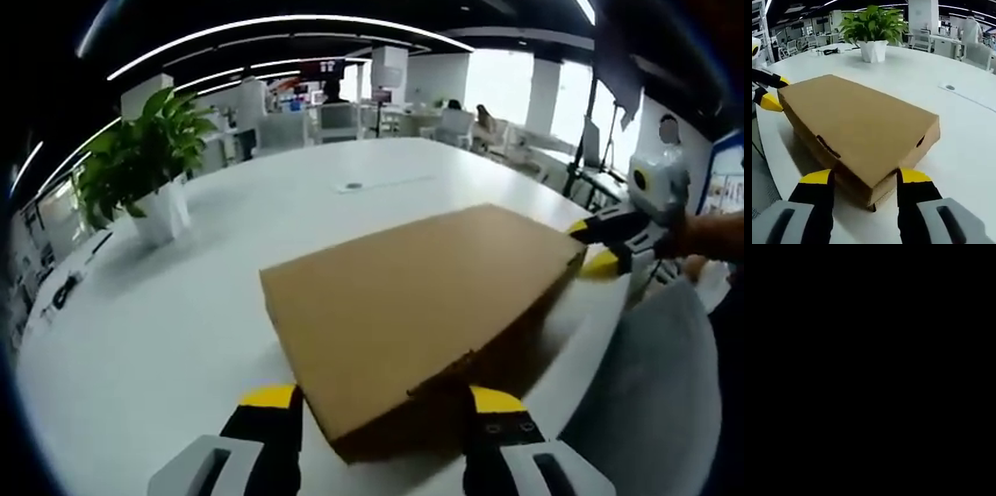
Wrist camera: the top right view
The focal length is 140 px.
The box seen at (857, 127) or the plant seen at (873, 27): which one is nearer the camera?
box

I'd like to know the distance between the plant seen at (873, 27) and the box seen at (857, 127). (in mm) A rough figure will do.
566

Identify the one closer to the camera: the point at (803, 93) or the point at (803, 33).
point at (803, 93)

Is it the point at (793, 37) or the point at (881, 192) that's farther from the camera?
point at (793, 37)

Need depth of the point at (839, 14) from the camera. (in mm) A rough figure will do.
5036

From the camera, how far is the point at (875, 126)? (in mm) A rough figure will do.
146

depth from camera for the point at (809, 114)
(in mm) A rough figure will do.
163

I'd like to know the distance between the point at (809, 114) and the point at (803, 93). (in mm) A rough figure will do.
77

